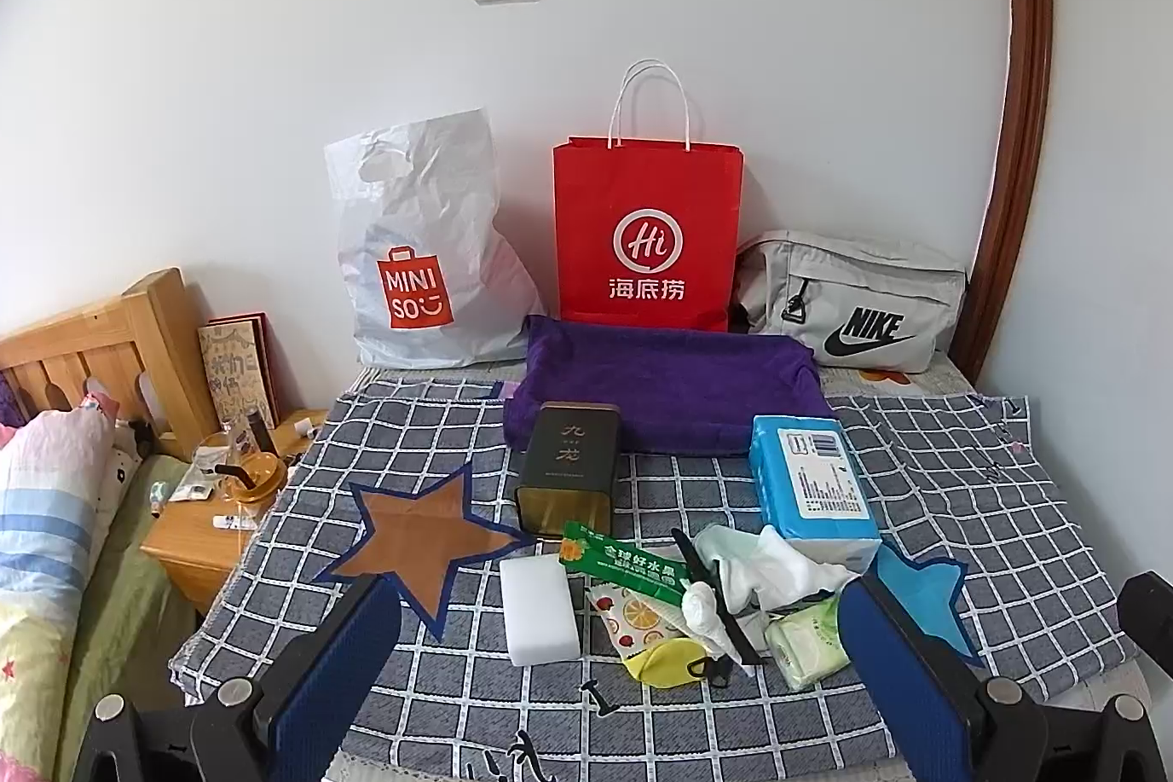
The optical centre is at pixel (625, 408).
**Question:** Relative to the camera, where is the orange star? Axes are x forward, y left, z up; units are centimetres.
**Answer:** [43.3, 17.2, -9.9]

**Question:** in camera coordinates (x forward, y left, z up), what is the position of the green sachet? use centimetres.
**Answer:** [37.2, -0.4, -9.7]

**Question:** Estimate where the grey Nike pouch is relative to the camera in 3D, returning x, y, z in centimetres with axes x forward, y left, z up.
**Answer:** [64.5, -31.8, 16.5]

